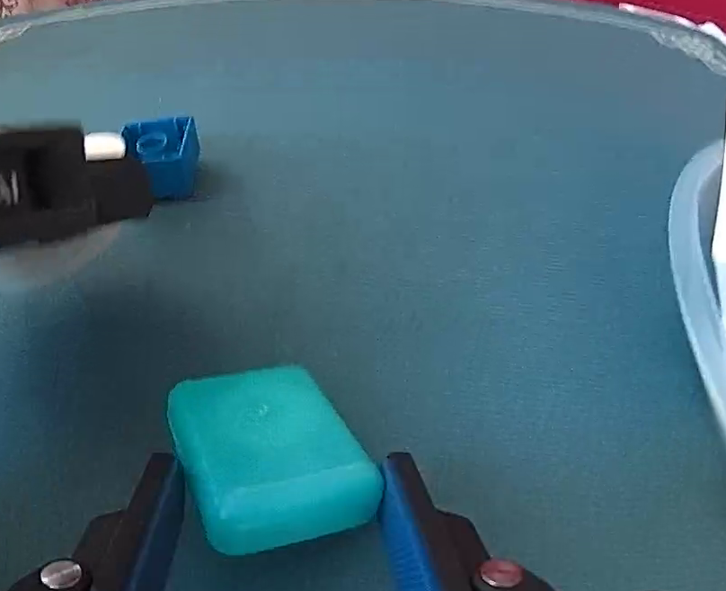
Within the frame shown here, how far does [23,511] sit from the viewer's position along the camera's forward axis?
0.122 meters

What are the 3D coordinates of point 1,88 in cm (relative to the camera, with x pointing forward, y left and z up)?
(31.6, 25.2, 15.5)

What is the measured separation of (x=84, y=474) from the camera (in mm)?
132

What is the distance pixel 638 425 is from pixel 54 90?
0.362m

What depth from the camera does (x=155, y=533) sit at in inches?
3.30

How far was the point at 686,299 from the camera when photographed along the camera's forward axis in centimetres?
13.3

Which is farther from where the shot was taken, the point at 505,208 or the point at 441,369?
the point at 505,208

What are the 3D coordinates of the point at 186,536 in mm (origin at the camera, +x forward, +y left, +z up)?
(122, 42, -59)

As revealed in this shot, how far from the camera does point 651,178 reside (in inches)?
9.45

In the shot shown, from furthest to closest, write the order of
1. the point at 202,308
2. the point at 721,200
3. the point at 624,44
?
the point at 624,44, the point at 202,308, the point at 721,200

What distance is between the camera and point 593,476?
13.7cm

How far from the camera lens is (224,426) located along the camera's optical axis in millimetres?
115

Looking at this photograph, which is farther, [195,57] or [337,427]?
[195,57]

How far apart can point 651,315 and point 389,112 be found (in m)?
0.158

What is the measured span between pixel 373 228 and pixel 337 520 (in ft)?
0.394

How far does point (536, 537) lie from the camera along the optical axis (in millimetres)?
125

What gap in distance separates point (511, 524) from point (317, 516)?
0.178ft

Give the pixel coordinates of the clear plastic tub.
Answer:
(697, 289)
